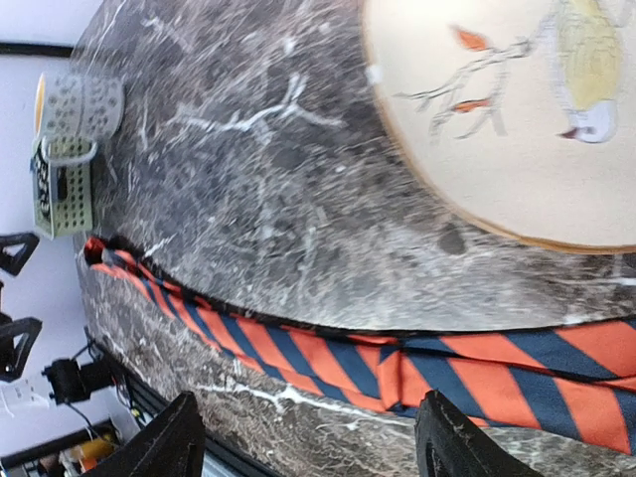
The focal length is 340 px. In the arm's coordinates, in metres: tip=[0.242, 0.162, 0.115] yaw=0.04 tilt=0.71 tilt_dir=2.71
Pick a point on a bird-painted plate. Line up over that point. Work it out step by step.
Bird-painted plate: at (507, 98)
Spot straight below the gripper: (430, 309)
Error right in the picture ≈ 0.039 m
Error up in the picture ≈ 0.109 m
Picture right, in the arm's axes = (cos(yaw), sin(yaw)) = (cos(0.04), sin(0.04)) = (0.999, 0.040)
Picture up, in the arm's axes = (-sin(yaw), cos(yaw)) = (-0.040, 0.999)
Move = error right × picture right + error up × picture up = 0.039 × (0.999, 0.040) + 0.109 × (-0.040, 0.999) = (0.035, 0.110) m
New position = tip + move = (0.242, 0.162) + (0.035, 0.110) = (0.277, 0.272) m
Length of the move = √(0.035² + 0.110²) = 0.115 m
Already lined up (within 0.02 m)? 0.115 ≥ 0.02, so no
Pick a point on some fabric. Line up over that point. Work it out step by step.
Fabric: at (563, 382)
Spot straight below the gripper: (430, 309)
Error right in the picture ≈ 0.080 m
Error up in the picture ≈ -0.024 m
Picture right, in the arm's axes = (cos(yaw), sin(yaw)) = (cos(0.04), sin(0.04)) = (0.999, 0.040)
Picture up, in the arm's axes = (-sin(yaw), cos(yaw)) = (-0.040, 0.999)
Move = error right × picture right + error up × picture up = 0.080 × (0.999, 0.040) + (-0.024) × (-0.040, 0.999) = (0.081, -0.021) m
New position = tip + move = (0.242, 0.162) + (0.081, -0.021) = (0.323, 0.141) m
Length of the move = √(0.081² + (-0.021)²) = 0.084 m
Already lined up (within 0.02 m)? 0.084 ≥ 0.02, so no
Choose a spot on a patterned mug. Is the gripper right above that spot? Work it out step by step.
Patterned mug: at (78, 106)
Spot straight below the gripper: (430, 309)
Error right in the picture ≈ -0.399 m
Error up in the picture ≈ 0.184 m
Picture right, in the arm's axes = (cos(yaw), sin(yaw)) = (cos(0.04), sin(0.04)) = (0.999, 0.040)
Picture up, in the arm's axes = (-sin(yaw), cos(yaw)) = (-0.040, 0.999)
Move = error right × picture right + error up × picture up = -0.399 × (0.999, 0.040) + 0.184 × (-0.040, 0.999) = (-0.406, 0.168) m
New position = tip + move = (0.242, 0.162) + (-0.406, 0.168) = (-0.164, 0.330) m
Length of the move = √((-0.406)² + 0.168²) = 0.439 m
Lined up (within 0.02 m)? 0.439 ≥ 0.02, so no
